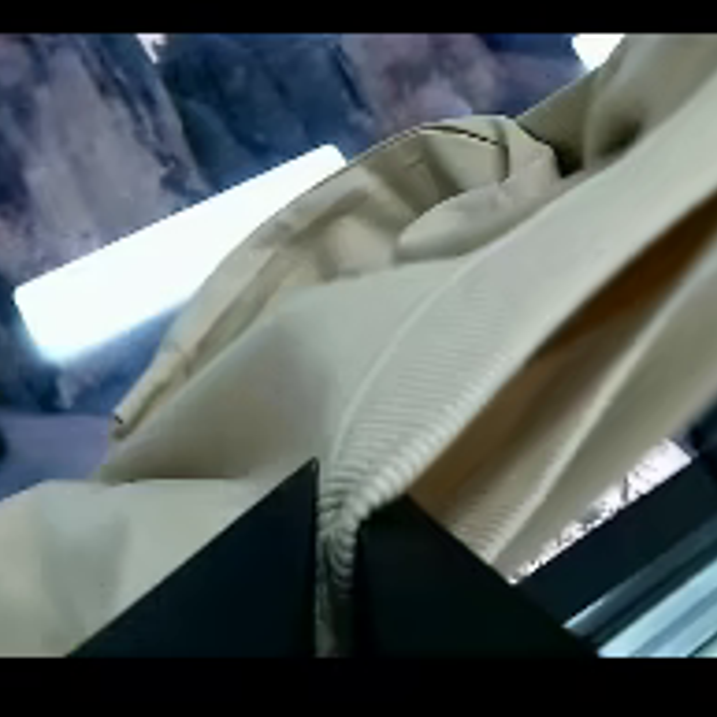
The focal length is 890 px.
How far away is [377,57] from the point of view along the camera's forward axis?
1.913 feet

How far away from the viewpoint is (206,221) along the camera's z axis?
0.539m

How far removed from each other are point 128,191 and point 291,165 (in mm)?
102

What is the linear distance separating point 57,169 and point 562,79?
33.3 cm

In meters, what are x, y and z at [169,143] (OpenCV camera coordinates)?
(-0.116, -0.133, 0.545)

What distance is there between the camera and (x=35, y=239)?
518 mm

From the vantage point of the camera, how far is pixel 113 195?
0.532 meters

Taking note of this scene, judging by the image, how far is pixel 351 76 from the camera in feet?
1.893

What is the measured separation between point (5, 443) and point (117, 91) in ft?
0.740

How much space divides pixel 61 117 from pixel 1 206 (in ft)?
0.218

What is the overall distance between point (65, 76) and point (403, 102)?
0.213 metres

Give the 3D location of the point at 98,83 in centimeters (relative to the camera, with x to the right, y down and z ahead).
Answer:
(-16.0, -17.0, 54.4)

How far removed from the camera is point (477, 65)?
0.595m

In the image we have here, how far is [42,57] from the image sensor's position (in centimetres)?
54.0

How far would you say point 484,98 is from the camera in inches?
23.24

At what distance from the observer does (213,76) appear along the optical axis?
55.9cm

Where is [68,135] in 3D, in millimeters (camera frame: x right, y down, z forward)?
(-176, -136, 534)

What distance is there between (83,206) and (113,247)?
0.031 m
